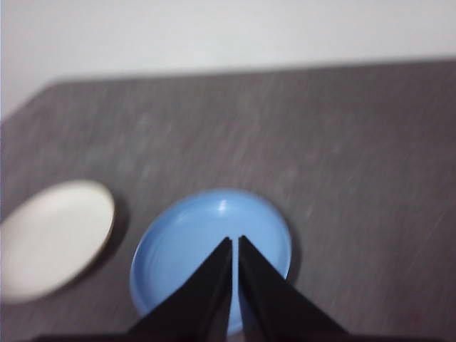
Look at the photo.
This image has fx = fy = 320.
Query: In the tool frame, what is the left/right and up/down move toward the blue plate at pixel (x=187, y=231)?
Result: Left 2.5 in, down 6.7 in.
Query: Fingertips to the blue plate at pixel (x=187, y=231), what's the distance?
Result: 13.2 in.
